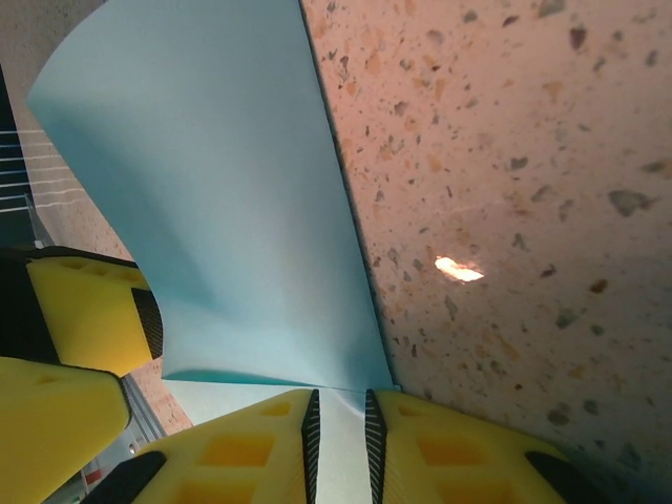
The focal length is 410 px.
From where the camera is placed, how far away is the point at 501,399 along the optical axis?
0.071 m

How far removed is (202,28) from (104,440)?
0.318 feet

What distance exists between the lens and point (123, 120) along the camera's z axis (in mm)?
114

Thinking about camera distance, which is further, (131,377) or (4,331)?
(131,377)

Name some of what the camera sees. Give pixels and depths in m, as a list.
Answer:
- speckled table (525,158): 0.058 m
- paper (231,210): 0.105 m

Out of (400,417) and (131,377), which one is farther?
(131,377)

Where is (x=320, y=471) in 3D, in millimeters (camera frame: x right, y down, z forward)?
(-5, 62, 117)

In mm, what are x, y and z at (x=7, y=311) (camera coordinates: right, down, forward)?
(-121, 20, 149)

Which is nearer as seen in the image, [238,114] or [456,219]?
[456,219]

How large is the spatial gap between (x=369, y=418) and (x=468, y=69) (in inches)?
2.70

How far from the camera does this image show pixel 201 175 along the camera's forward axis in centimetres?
10.7

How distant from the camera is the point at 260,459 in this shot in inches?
2.79

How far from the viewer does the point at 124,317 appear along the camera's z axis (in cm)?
15.1

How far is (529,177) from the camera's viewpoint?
0.059 m

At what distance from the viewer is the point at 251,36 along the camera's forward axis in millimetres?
88

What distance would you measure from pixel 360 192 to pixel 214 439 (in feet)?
0.174

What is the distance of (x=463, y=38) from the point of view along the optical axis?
61 millimetres

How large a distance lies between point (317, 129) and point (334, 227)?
21 millimetres
